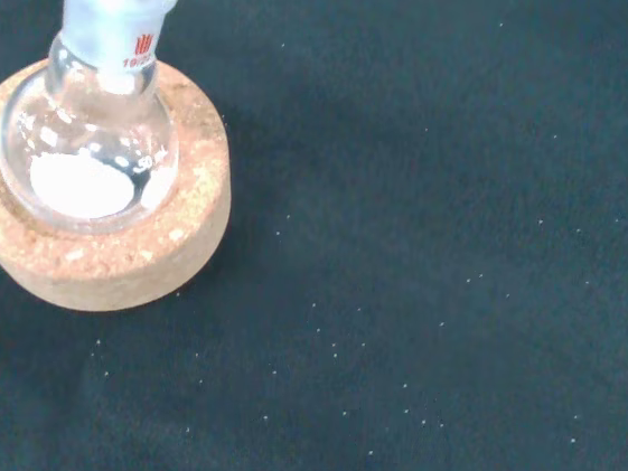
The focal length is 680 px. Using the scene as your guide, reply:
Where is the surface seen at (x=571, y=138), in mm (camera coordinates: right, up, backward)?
(94, 36, -253)

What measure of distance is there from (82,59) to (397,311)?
120 millimetres

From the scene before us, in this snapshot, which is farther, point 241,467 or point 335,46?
point 335,46

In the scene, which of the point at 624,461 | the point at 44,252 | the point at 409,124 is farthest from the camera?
the point at 409,124

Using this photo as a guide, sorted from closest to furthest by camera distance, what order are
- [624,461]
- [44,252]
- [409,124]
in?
1. [44,252]
2. [624,461]
3. [409,124]

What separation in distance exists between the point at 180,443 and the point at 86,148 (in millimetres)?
87

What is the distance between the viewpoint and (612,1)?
28.3 cm

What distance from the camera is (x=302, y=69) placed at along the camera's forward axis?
255mm

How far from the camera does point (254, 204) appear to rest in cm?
23.1

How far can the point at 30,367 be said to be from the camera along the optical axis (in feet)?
0.663

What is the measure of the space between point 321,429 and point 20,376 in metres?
0.089

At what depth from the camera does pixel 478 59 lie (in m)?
0.265

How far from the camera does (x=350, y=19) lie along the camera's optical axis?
0.267m

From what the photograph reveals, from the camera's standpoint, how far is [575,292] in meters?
0.228

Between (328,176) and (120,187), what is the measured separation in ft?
0.250

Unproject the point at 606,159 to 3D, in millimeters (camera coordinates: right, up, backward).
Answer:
(106, 28, -251)

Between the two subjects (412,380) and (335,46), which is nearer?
(412,380)

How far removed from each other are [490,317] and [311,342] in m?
0.059

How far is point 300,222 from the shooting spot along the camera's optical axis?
23.0 cm

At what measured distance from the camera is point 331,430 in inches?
7.98

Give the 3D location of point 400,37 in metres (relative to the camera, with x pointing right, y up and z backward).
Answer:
(0.033, 0.077, -0.266)
